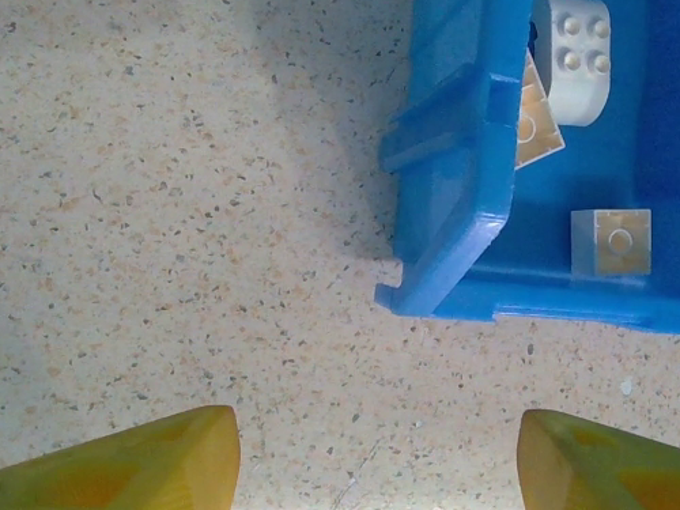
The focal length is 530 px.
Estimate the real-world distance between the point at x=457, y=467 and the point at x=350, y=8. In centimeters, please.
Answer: 22.5 centimeters
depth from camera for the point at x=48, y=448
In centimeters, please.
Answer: 22.4 centimeters
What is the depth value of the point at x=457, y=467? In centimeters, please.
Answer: 26.0 centimeters
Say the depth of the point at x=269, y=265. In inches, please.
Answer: 9.4 inches
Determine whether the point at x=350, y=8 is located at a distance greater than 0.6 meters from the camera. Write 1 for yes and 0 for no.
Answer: 0
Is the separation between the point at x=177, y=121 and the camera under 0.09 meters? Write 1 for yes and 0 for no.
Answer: 0
